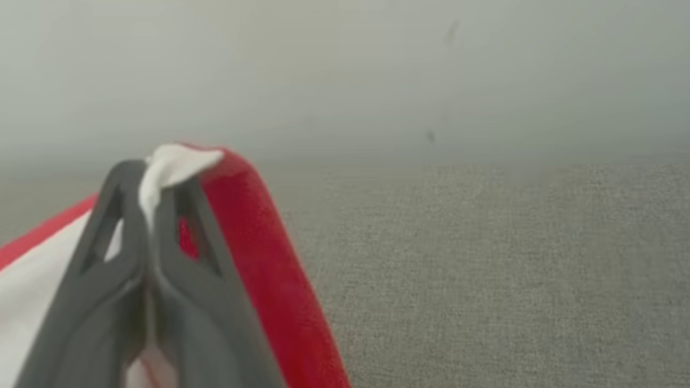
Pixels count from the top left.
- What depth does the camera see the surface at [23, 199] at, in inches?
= 14
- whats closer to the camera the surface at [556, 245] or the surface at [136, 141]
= surface at [556, 245]
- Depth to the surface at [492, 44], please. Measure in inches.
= 16
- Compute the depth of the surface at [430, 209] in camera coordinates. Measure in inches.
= 12
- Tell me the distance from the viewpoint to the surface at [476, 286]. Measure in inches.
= 11
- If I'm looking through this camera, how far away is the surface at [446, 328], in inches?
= 10
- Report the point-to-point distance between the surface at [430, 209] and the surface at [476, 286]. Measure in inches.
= 2
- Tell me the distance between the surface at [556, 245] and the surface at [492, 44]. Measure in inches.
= 7
